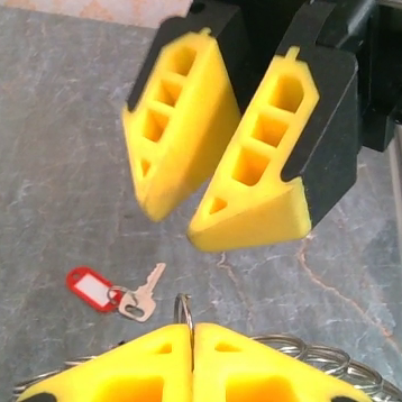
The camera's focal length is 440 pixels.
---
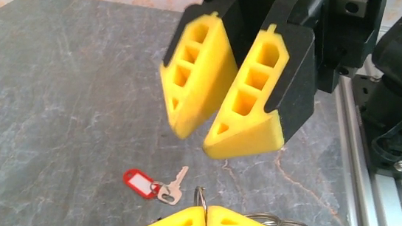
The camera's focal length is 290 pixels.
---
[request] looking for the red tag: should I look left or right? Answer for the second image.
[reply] left
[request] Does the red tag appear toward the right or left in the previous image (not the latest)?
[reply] left
